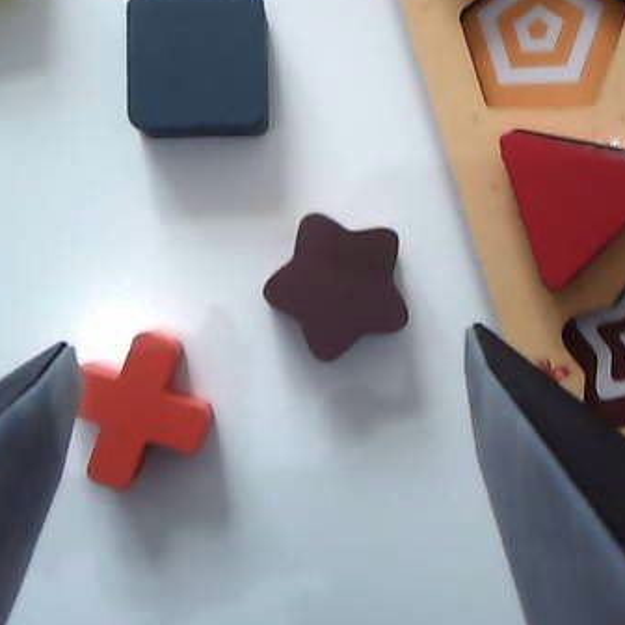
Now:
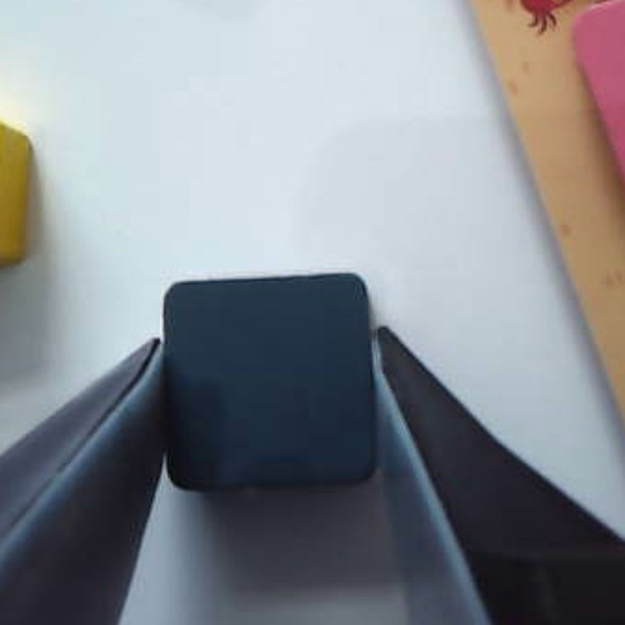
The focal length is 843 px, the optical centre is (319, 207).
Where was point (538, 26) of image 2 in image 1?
out of view
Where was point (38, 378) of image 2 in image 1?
[39, 69]
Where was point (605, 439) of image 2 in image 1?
[418, 113]
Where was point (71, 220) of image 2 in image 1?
out of view
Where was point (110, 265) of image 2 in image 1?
out of view
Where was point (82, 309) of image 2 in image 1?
[72, 23]
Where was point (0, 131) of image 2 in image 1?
out of view
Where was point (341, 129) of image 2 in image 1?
out of view
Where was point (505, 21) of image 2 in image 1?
out of view
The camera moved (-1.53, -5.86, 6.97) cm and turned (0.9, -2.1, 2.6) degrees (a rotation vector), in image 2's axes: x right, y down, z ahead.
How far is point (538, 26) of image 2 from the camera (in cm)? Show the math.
In image 1: out of view, so can't triangulate
Estimated depth ≈ 13.8 cm
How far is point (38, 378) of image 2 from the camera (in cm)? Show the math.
In image 1: (39, 69)
Lens distortion: small
Corrected for the turn = (39, 69) rotated by (-0.9, 2.1, -2.6) degrees = (68, 96)
Shift in y = 96 − 378 = -282 px
Pixels from centre = 96 − 207 = -111 px
Depth = (focal length × move down − pixels from centre × move ahead) ÷ shift = (843 × (-5.86) − (-111) × 6.97) ÷ (-282) = (-4939.98 − (-773.67)) ÷ (-282) = -4166.31 ÷ (-282) = 14.8 cm
